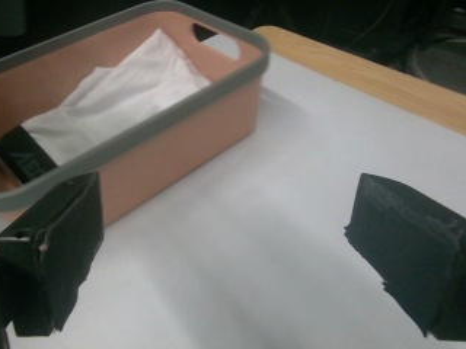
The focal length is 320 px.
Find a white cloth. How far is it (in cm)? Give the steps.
Pixel: (125, 92)
Edges: (41, 145), (185, 56)
Size in pixels = √((185 - 41)² + (145 - 56)²) = 169 px
Actual size ≈ 19.6 cm
Distance from the camera = focal length × actual size / size in pixels = 320 × 19.6 / 169 = 37.1 cm
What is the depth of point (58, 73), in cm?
35.2
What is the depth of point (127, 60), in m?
0.366
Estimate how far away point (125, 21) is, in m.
0.367
